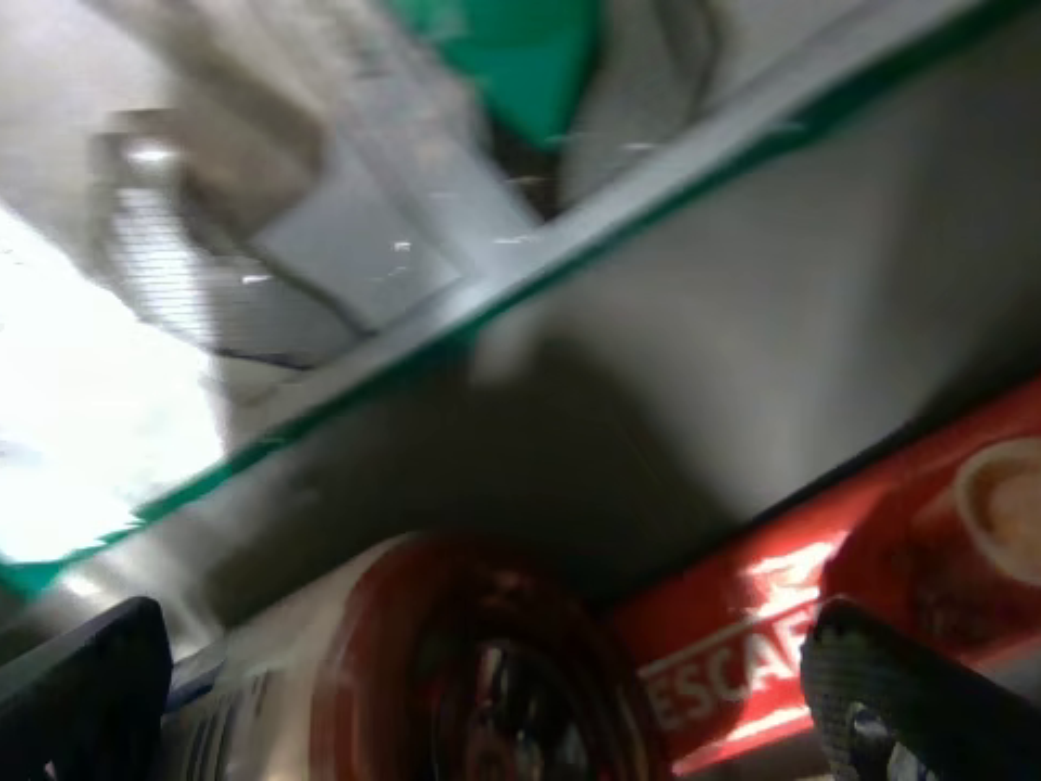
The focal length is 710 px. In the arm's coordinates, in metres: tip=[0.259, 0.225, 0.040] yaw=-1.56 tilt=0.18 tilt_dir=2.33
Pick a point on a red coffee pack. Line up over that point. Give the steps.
Red coffee pack: pixel (996, 541)
Spot straight below the gripper: (472, 640)
Offset right in the image ≈ 0.064 m
Offset up in the image ≈ 0.018 m
Image right, in the arm's axes = (cos(yaw), sin(yaw)) = (cos(-1.56), sin(-1.56)) = (0.011, -1.000)
Image up, in the arm's axes = (-sin(yaw), cos(yaw)) = (1.000, 0.011)
Move = offset right × image right + offset up × image up = 0.064 × (0.011, -1.000) + 0.018 × (1.000, 0.011) = (0.019, -0.064) m
Target = tip + move = (0.259, 0.225) + (0.019, -0.064) = (0.278, 0.161) m
Distance to move = √(0.019² + (-0.064)²) = 0.067 m
Lined up already (within 0.02 m)? 0.067 ≥ 0.02, so no
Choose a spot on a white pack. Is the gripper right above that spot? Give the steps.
White pack: pixel (40, 326)
Spot straight below the gripper: (472, 640)
Offset right in the image ≈ -0.058 m
Offset up in the image ≈ 0.038 m
Image right, in the arm's axes = (cos(yaw), sin(yaw)) = (cos(-1.56), sin(-1.56)) = (0.011, -1.000)
Image up, in the arm's axes = (-sin(yaw), cos(yaw)) = (1.000, 0.011)
Move = offset right × image right + offset up × image up = -0.058 × (0.011, -1.000) + 0.038 × (1.000, 0.011) = (0.037, 0.058) m
Target = tip + move = (0.259, 0.225) + (0.037, 0.058) = (0.296, 0.283) m
Distance to move = √(0.037² + 0.058²) = 0.069 m
Lined up (within 0.02 m)? 0.069 ≥ 0.02, so no
